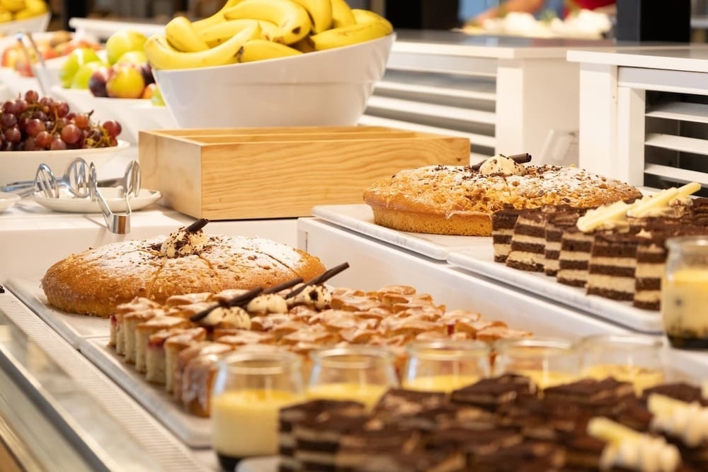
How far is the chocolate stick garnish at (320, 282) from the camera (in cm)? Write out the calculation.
Endpoints: (285, 299), (348, 263)
Physical size ≈ 11.6 cm
Size in the image = √((348 − 285)² + (299 − 263)²) = 73 px
Focal length ≈ 1690 px
Depth = focal length × physical size ÷ size in the image = 1690 × 11.6 ÷ 73 = 268.5 cm
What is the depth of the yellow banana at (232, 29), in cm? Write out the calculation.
Endpoints: (201, 37), (275, 25)
Physical size ≈ 23.2 cm
Size in the image = √((275 − 201)² + (37 − 25)²) = 75 px
Depth = focal length × physical size ÷ size in the image = 1690 × 23.2 ÷ 75 = 522.8 cm
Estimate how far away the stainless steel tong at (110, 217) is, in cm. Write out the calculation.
Endpoints: (128, 163), (128, 233)
Physical size ≈ 16.4 cm
Size in the image = 233 − 163 = 70 px
Depth = focal length × physical size ÷ size in the image = 1690 × 16.4 ÷ 70 = 395.9 cm
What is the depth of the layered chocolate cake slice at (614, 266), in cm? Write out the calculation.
Endpoints: (612, 231), (612, 299)
Physical size ≈ 9.4 cm
Size in the image = 299 − 231 = 68 px
Depth = focal length × physical size ÷ size in the image = 1690 × 9.4 ÷ 68 = 233.6 cm
